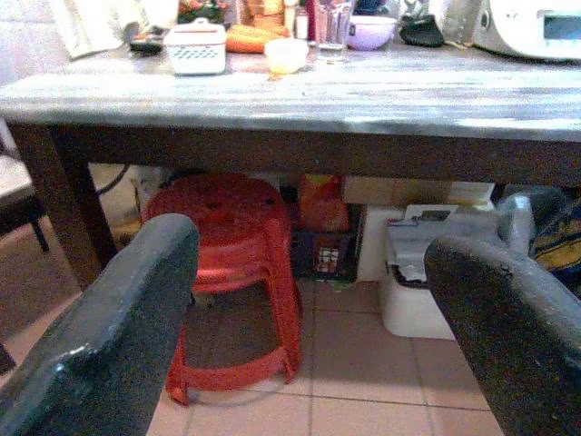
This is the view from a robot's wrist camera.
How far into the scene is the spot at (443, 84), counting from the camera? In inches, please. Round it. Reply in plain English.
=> Somewhere near 23 inches.
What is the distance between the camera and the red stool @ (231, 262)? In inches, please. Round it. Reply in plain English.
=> Its depth is about 27 inches.
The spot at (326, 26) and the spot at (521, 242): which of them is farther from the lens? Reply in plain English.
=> The spot at (521, 242) is the more distant one.
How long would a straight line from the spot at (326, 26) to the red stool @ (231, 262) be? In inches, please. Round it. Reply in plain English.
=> Straight line: 19 inches.
